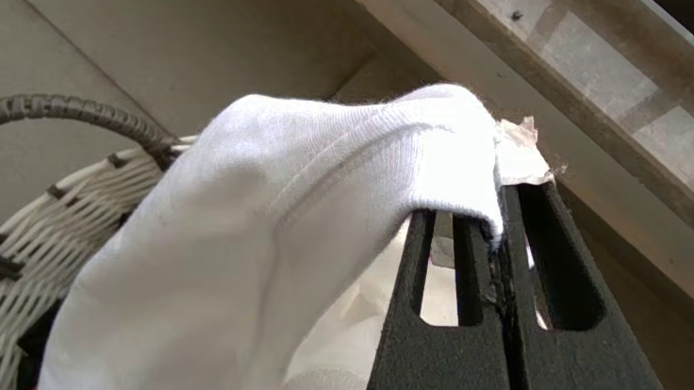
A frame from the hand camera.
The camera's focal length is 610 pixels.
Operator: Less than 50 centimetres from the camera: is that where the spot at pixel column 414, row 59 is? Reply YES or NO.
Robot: NO
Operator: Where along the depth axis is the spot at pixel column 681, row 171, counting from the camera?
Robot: approximately 41.3 centimetres
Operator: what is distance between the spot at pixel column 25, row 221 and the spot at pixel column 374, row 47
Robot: approximately 43.2 centimetres
